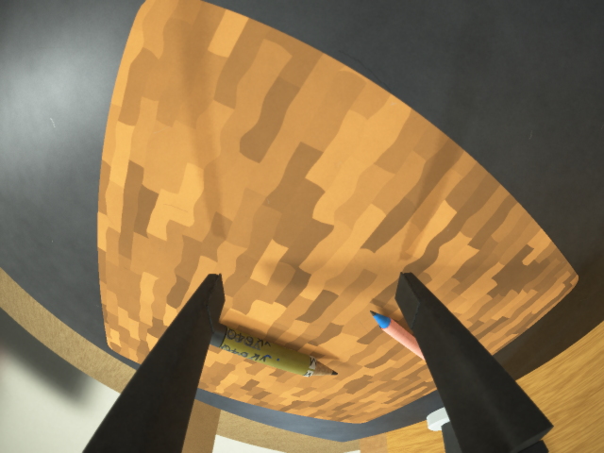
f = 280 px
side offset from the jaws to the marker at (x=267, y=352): 0.029 meters left
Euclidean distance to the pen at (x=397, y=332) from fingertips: 0.078 meters
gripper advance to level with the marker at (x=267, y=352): 0.019 meters
